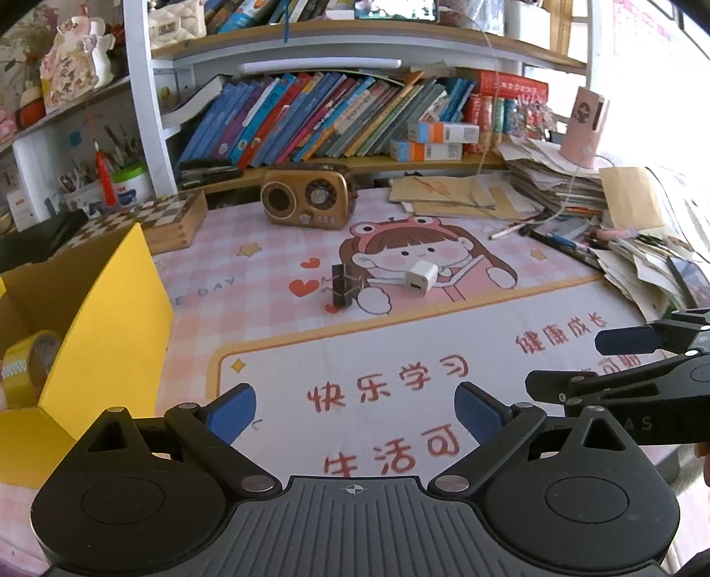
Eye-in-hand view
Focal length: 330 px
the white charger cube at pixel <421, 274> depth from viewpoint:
33.3 centimeters.
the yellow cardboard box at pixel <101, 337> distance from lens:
17.9 centimeters.
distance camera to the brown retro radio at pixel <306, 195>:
43.8 centimeters.
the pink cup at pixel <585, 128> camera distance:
45.0 centimeters.
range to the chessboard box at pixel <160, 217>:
44.4 centimeters.
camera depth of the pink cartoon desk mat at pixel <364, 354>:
28.7 centimeters.
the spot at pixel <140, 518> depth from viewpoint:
4.2 centimeters.
